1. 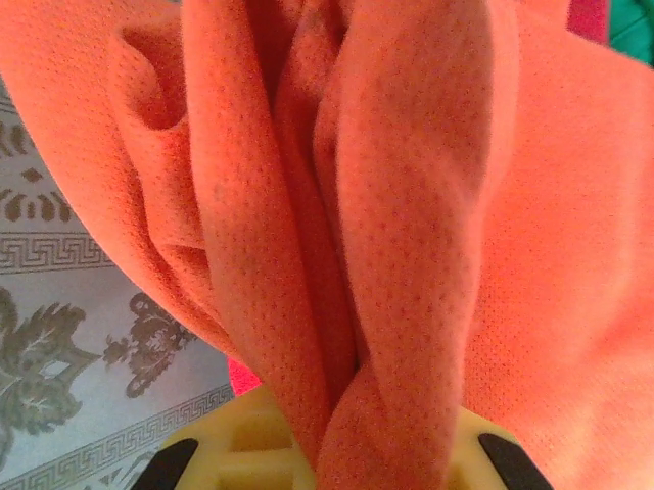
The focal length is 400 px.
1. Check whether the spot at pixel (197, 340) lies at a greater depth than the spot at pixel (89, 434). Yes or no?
Yes
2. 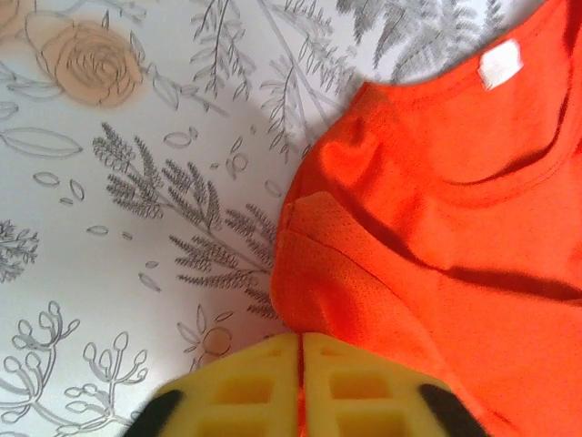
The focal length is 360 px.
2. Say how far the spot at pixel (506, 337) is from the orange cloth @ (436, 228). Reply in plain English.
About 74 millimeters.
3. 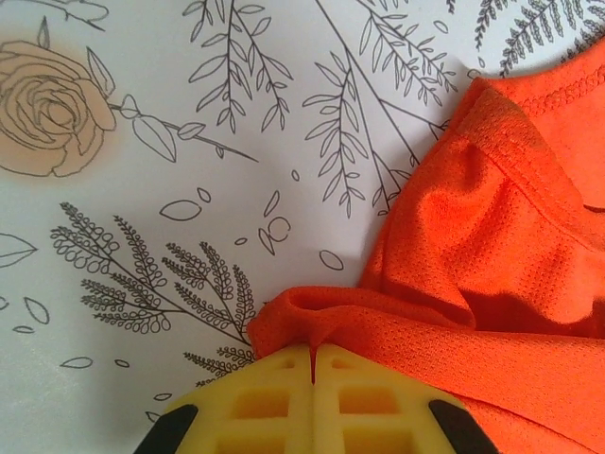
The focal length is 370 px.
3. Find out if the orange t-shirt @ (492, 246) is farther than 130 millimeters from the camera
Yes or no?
No
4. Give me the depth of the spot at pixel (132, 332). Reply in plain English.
About 83 millimeters from the camera.
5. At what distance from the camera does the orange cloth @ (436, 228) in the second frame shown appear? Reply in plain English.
It's roughly 165 millimeters from the lens.
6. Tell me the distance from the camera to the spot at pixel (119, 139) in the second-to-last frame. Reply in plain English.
Somewhere near 118 millimeters.
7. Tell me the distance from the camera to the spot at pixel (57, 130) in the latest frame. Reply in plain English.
Maybe 76 millimeters.
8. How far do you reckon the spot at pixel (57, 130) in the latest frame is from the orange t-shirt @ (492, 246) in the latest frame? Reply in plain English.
Roughly 110 millimeters.
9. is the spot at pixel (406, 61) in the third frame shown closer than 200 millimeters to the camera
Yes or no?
Yes
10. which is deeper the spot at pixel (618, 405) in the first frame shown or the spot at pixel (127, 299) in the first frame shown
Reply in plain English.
The spot at pixel (127, 299) in the first frame shown is the more distant one.
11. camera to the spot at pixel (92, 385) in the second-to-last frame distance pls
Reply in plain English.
It's 115 millimeters away.
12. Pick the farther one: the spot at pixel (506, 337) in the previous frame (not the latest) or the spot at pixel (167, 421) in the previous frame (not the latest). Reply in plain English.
That's the spot at pixel (506, 337) in the previous frame (not the latest).
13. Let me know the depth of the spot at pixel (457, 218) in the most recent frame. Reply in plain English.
Somewhere near 100 millimeters.
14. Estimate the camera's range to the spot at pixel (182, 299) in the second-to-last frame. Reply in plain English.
That's 126 millimeters.
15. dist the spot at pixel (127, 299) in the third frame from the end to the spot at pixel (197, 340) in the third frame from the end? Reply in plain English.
~49 millimeters
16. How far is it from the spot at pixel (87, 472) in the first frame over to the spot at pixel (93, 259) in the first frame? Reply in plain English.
That's roughly 88 millimeters.
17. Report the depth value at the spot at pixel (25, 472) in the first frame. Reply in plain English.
142 millimeters from the camera.
